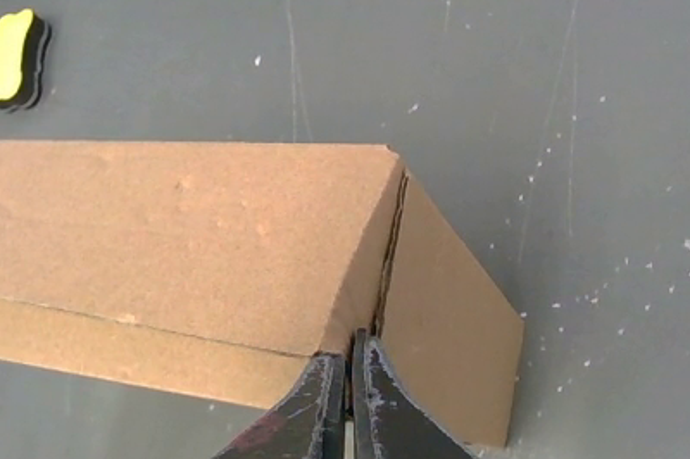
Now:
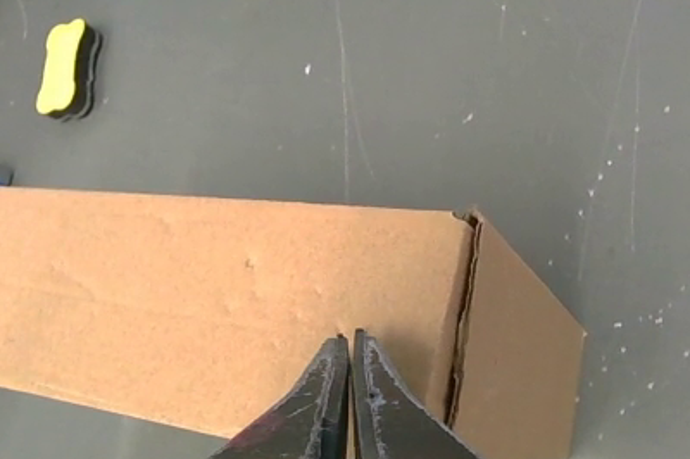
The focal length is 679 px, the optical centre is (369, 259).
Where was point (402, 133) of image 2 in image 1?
[350, 123]
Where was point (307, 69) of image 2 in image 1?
[257, 61]
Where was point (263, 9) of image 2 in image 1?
[214, 2]
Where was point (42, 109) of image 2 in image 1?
out of view
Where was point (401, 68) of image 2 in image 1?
[349, 59]
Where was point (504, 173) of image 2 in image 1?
[448, 161]
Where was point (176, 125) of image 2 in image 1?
[125, 115]
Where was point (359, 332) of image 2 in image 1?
moved
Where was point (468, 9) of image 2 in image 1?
[414, 3]
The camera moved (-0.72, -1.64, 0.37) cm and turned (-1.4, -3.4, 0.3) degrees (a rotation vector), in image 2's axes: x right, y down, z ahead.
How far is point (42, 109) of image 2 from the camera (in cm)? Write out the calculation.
In image 1: out of view, so can't triangulate
Depth by eye ≈ 48.8 cm
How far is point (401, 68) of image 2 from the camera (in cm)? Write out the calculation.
In image 1: (349, 59)
Lens distortion: small
With the camera's turn undone = (349, 59) rotated by (1.4, 3.4, -0.3) degrees = (388, 41)
Disparity in y = 41 - 68 = -27 px
Pixels from centre = 41 - 259 = -218 px
Depth = (focal length · move down - pixels from centre · move ahead) / disparity = (679 · (-1.64) - (-218) · 0.37) / (-27) = (-1113.56 - (-80.66)) / (-27) = -1032.9 / (-27) = 38.3 cm
